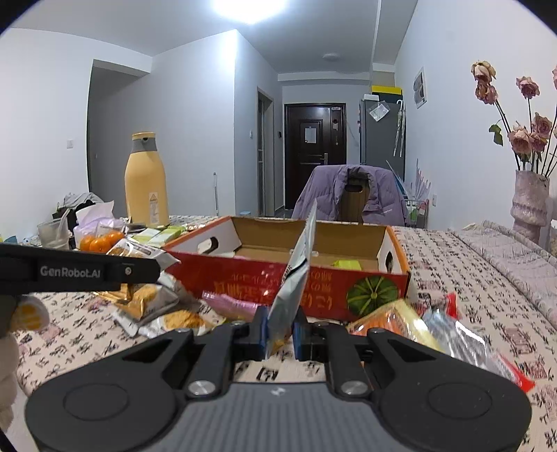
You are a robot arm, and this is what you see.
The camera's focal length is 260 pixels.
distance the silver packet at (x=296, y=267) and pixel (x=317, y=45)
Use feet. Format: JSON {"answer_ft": 13.3}
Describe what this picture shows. A black gripper faces a table with a patterned cloth, holding an open box and various packets, in a white-walled room with a dark door at the back.
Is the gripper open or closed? The gripper looks partly open, with a gap between its two black fingers.
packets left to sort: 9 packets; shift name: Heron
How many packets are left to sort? 9 packets
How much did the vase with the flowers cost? Can't tell from the photo.
